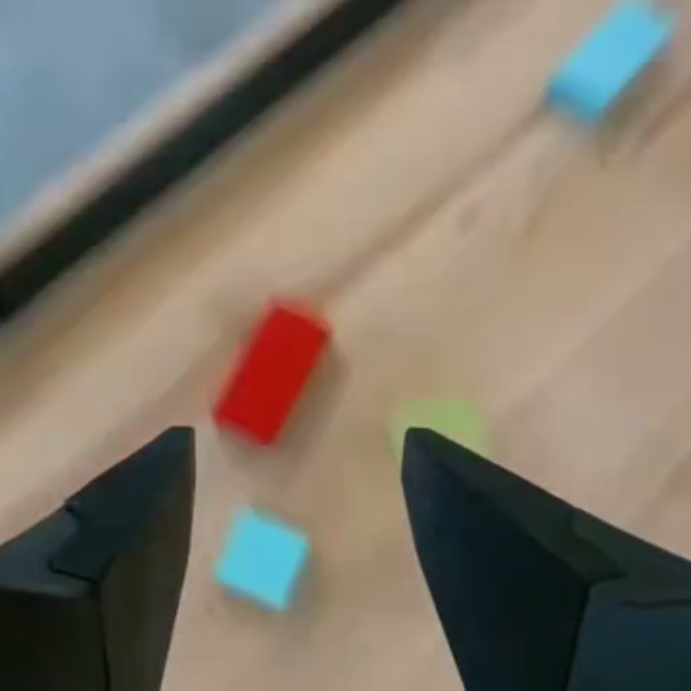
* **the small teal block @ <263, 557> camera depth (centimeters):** 24.4
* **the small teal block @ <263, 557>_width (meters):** 0.033
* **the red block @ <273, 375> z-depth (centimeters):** 26.1
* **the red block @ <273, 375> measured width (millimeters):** 30
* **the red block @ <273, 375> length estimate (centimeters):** 6.0
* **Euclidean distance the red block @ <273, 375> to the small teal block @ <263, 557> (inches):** 2.9
